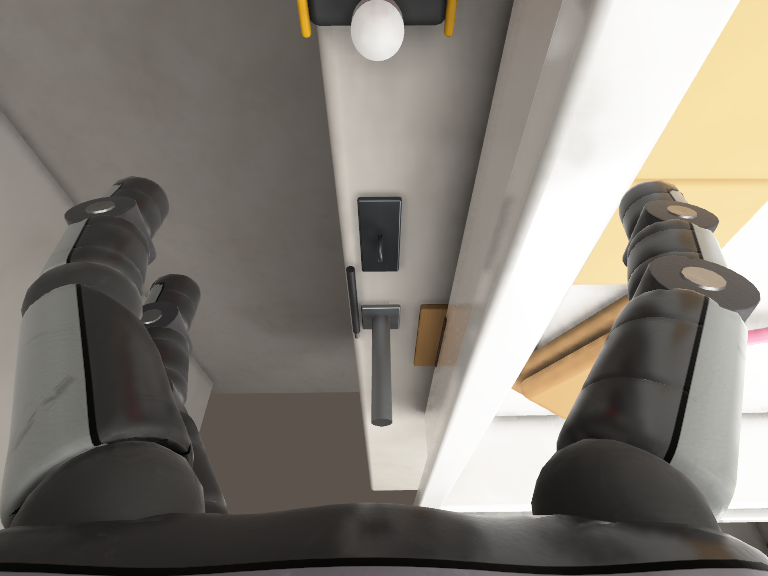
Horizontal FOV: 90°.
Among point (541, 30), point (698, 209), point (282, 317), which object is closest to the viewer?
point (698, 209)

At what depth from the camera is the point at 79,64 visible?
979 mm

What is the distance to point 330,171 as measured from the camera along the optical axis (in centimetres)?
123.0

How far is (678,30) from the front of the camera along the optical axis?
10.8 cm

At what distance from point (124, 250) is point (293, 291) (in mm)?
1648

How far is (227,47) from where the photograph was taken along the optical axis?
0.953 metres

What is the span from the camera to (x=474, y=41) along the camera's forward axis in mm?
311

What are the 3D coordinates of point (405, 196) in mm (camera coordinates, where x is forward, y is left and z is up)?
(429, -24, 102)

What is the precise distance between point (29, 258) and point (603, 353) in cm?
154.6

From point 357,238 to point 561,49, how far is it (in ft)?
1.198

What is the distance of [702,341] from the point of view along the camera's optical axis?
58 mm

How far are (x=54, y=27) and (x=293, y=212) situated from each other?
2.405 feet

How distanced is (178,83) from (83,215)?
1.160m

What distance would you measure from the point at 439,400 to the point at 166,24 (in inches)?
41.57

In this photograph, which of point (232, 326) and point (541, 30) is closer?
point (541, 30)

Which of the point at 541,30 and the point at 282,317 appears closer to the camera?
the point at 541,30

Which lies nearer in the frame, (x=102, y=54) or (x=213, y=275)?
(x=102, y=54)

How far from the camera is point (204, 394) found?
2.272 metres

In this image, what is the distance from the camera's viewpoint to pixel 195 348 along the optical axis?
2.065 meters

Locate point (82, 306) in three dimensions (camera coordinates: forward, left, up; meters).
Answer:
(0.064, 0.050, -0.003)

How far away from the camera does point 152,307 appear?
0.125 meters

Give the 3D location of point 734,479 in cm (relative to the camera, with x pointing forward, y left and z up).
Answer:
(4.4, -4.0, -2.2)

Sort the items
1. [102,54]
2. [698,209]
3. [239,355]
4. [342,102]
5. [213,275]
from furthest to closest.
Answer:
[239,355]
[213,275]
[102,54]
[342,102]
[698,209]
